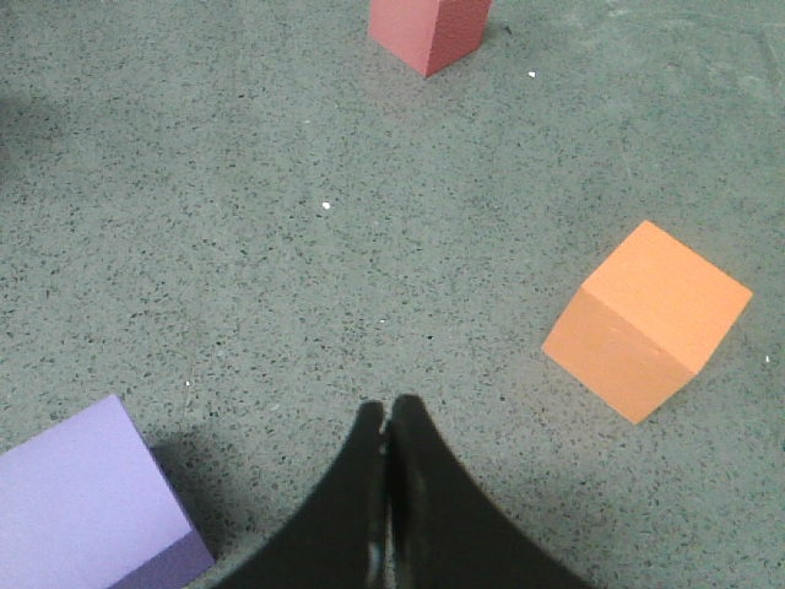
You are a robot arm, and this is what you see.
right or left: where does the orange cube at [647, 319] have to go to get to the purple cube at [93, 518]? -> Left.
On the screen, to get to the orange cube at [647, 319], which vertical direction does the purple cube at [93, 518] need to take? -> Up.
